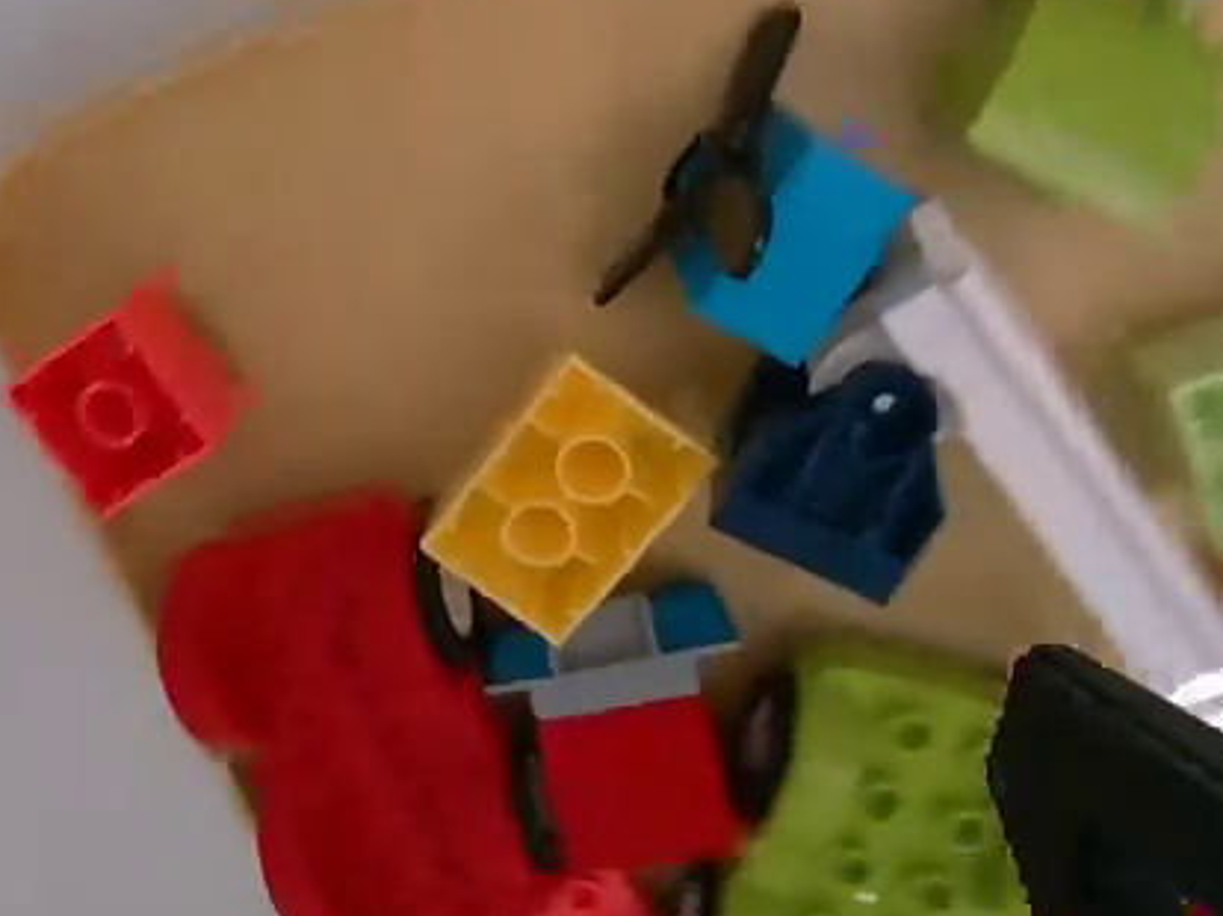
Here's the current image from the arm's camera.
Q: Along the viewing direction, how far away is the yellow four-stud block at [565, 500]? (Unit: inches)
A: 8.3 inches.
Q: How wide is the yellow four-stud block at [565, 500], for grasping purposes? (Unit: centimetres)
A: 3.4 centimetres.
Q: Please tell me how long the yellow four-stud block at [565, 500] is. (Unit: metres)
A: 0.047 metres.
